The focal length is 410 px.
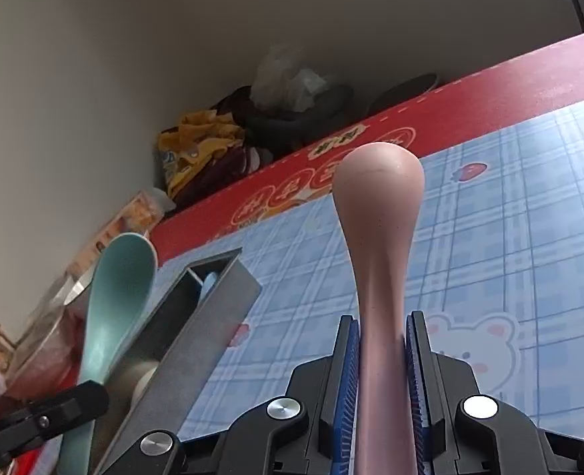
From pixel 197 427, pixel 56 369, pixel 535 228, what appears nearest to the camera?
pixel 535 228

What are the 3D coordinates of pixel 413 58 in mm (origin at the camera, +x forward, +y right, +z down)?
(1127, 349, -546)

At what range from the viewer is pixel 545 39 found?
0.91 m

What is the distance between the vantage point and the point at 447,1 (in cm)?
98.1

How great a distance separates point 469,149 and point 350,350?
0.914 feet

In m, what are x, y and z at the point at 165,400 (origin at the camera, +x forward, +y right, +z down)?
(0.267, -0.093, 0.113)

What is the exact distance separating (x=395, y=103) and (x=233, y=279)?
35.62 inches

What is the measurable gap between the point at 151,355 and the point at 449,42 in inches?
44.57

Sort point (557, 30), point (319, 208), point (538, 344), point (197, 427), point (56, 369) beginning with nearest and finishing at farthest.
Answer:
point (538, 344), point (197, 427), point (319, 208), point (56, 369), point (557, 30)

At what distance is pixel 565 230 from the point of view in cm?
18.5

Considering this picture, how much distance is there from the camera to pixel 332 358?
3.87 inches

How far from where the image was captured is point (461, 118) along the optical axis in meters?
0.38

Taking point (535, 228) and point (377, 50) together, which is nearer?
point (535, 228)

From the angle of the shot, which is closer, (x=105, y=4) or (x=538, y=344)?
(x=538, y=344)

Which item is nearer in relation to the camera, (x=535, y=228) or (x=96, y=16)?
(x=535, y=228)

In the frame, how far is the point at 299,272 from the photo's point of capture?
339 mm

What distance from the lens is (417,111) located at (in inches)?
18.74

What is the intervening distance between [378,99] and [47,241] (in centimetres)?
101.6

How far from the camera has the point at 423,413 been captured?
2.96 inches

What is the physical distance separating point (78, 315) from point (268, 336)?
16.56 inches

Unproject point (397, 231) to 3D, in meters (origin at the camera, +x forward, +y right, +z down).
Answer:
(0.137, 0.035, -0.002)

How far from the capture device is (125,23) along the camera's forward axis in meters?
1.17

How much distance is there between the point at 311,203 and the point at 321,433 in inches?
14.89
